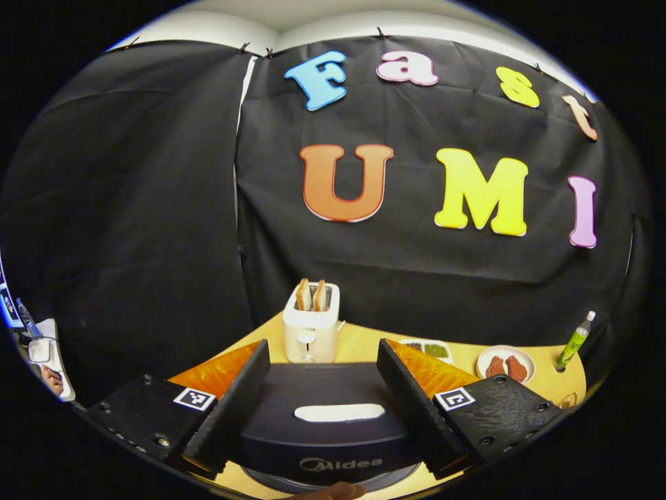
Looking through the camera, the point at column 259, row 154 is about 0.704 m away.
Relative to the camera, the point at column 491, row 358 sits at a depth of 0.388 m.
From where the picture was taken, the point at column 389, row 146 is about 0.584 m away.
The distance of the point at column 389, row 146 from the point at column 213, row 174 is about 0.604 m.
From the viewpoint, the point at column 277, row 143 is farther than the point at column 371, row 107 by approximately 0.113 m.
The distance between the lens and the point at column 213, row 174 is 0.667 m.
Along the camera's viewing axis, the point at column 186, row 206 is 0.615 m out.
